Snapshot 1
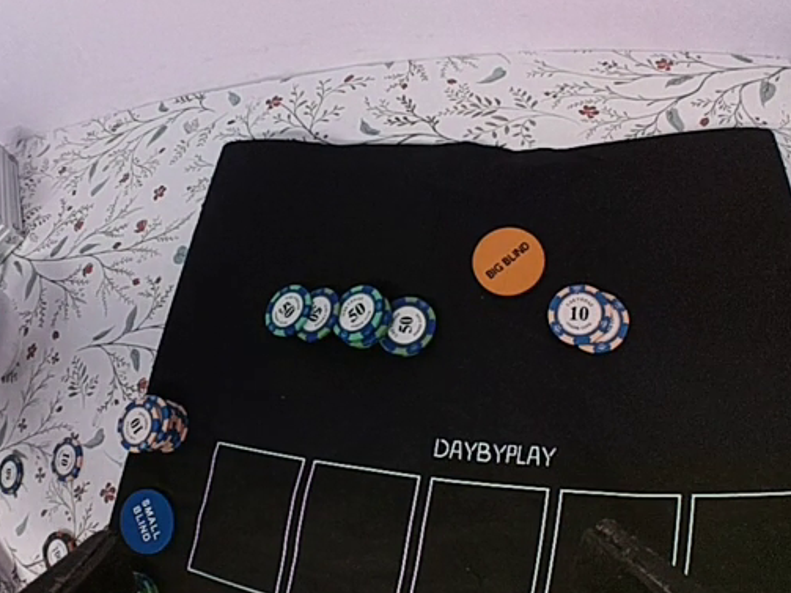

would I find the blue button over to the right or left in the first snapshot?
left

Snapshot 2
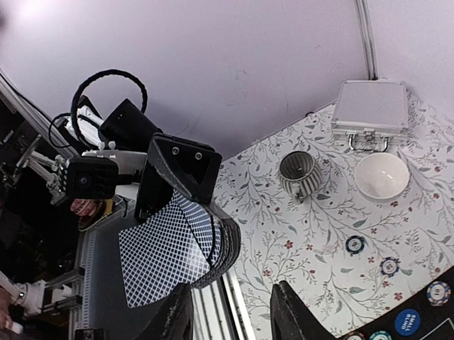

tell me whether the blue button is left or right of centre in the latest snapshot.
right

